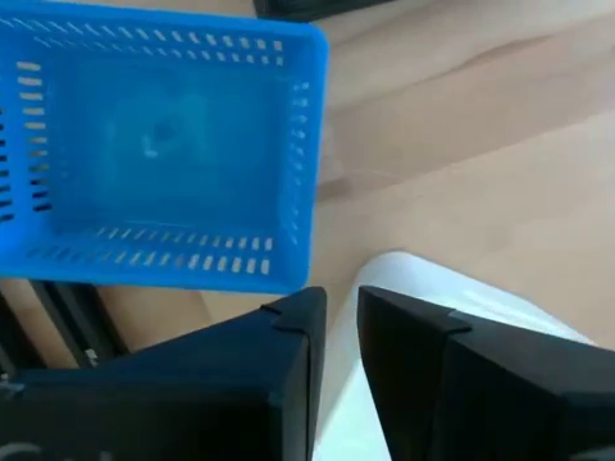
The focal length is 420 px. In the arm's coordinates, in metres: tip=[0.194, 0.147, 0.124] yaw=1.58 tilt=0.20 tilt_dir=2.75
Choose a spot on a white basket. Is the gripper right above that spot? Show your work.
White basket: pixel (419, 279)
Where the gripper would land: (313, 247)
Gap right in the picture ≈ 0.065 m
Gap up in the picture ≈ -0.028 m
Picture right, in the arm's axes = (cos(yaw), sin(yaw)) = (cos(1.58), sin(1.58)) = (-0.009, 1.000)
Picture up, in the arm's axes = (-sin(yaw), cos(yaw)) = (-1.000, -0.009)
Move = gap right * picture right + gap up * picture up = 0.065 * (-0.009, 1.000) + (-0.028) * (-1.000, -0.009) = (0.027, 0.065) m
Target = tip + move = (0.194, 0.147) + (0.027, 0.065) = (0.221, 0.212) m
Length of the move = sqrt(0.027^2 + 0.065^2) = 0.070 m
Lined up (within 0.02 m)? 0.070 >= 0.02, so no
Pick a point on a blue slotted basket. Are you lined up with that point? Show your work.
Blue slotted basket: pixel (136, 147)
Where the gripper would land: (313, 247)
Gap right in the picture ≈ -0.092 m
Gap up in the picture ≈ 0.047 m
Picture right, in the arm's axes = (cos(yaw), sin(yaw)) = (cos(1.58), sin(1.58)) = (-0.009, 1.000)
Picture up, in the arm's axes = (-sin(yaw), cos(yaw)) = (-1.000, -0.009)
Move = gap right * picture right + gap up * picture up = -0.092 * (-0.009, 1.000) + 0.047 * (-1.000, -0.009) = (-0.046, -0.092) m
Target = tip + move = (0.194, 0.147) + (-0.046, -0.092) = (0.148, 0.055) m
Length of the move = sqrt((-0.046)^2 + (-0.092)^2) = 0.103 m
Lined up (within 0.02 m)? 0.103 >= 0.02, so no
